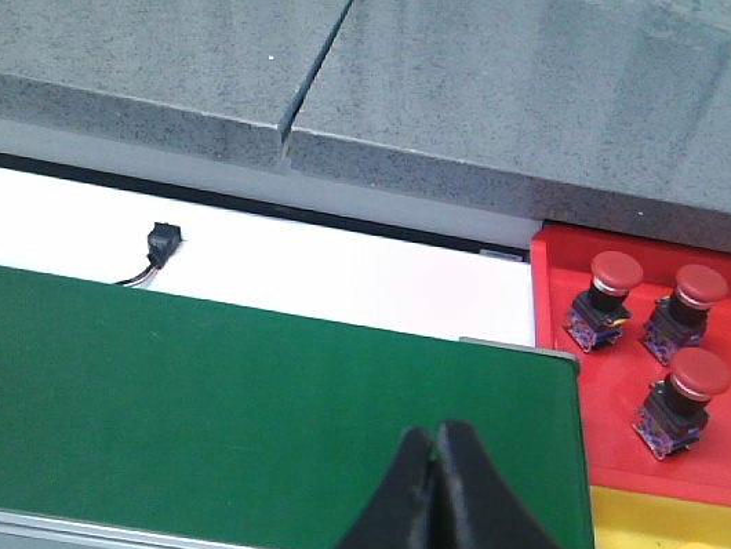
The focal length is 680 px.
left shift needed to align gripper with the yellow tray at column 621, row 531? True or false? false
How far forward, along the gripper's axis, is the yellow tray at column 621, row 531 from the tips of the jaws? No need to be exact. Roughly 25 cm.
